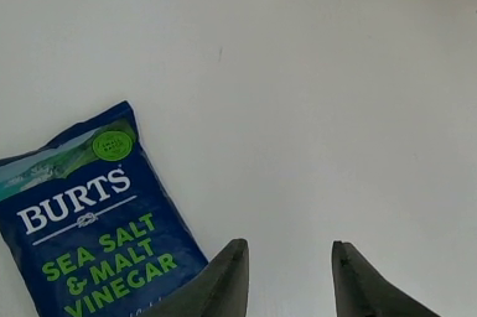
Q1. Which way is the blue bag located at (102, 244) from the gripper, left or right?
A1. I'm going with left.

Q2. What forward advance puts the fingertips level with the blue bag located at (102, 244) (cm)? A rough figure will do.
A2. 11 centimetres ahead.

